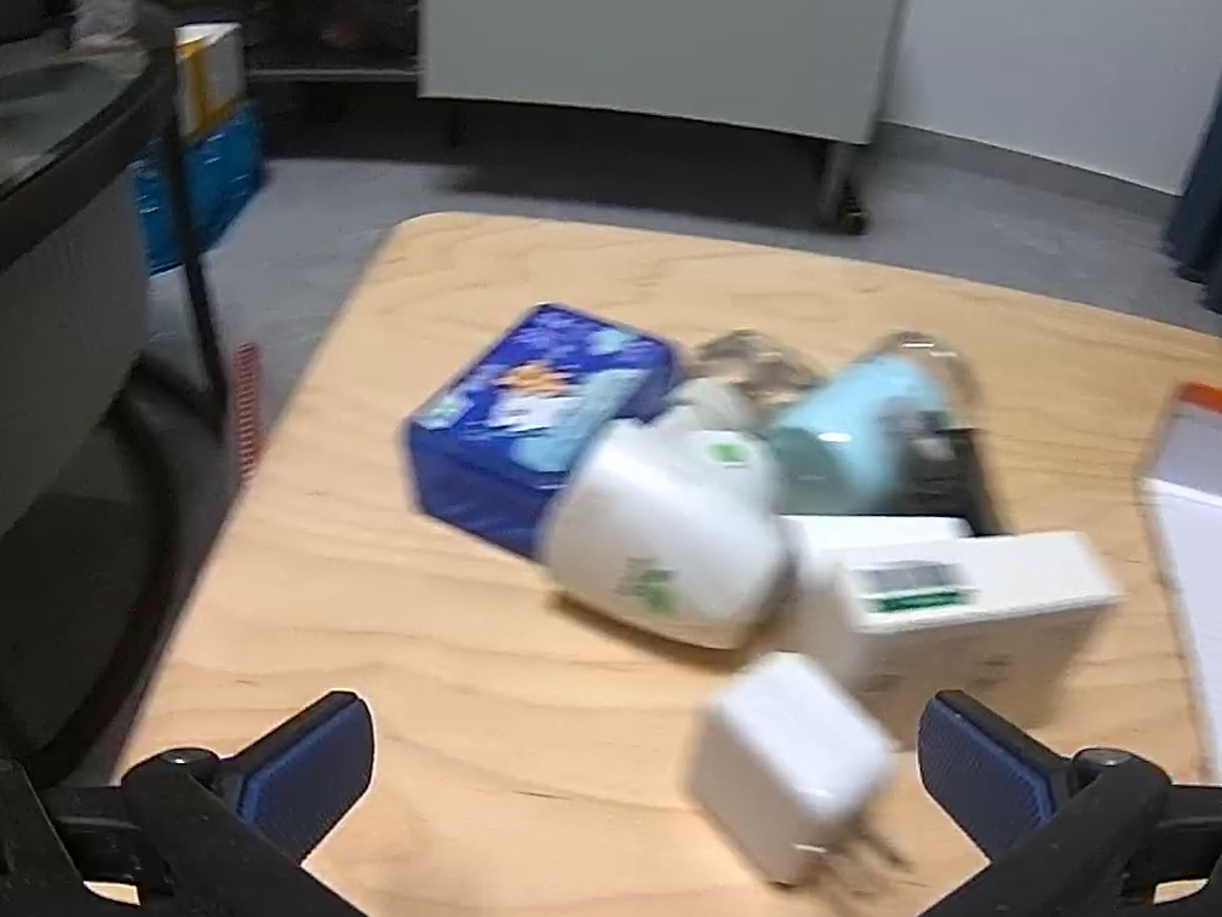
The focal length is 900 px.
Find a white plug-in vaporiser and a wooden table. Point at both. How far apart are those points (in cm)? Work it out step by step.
White plug-in vaporiser: at (667, 560), depth ~ 21.9 cm
Wooden table: at (462, 675), depth ~ 23.1 cm
Gap across the image ~ 6.3 cm
Depth gap = 23.1 - 21.9 = 1.2 cm
Total distance = sqrt(gap across the image**2 + depth gap**2) = sqrt(6.3**2 + 1.2**2) = 6.4 cm
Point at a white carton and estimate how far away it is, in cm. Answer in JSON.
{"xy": [970, 608], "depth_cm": 19.1}
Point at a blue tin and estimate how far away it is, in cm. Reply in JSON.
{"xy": [534, 427], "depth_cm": 26.1}
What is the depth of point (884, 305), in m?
0.410
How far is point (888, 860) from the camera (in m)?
0.207
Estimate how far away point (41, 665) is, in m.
0.614
